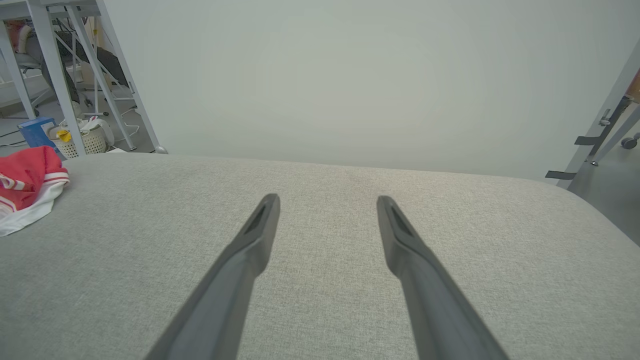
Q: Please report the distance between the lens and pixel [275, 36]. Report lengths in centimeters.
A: It's 52.1 cm away.
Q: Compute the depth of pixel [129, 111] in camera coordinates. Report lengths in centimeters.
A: I'd estimate 169.3 cm.
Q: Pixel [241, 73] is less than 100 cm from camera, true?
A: Yes
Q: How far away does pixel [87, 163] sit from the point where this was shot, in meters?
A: Around 0.460 m.
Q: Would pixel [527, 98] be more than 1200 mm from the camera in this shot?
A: No
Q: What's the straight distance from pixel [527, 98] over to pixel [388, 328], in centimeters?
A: approx 55.6 cm
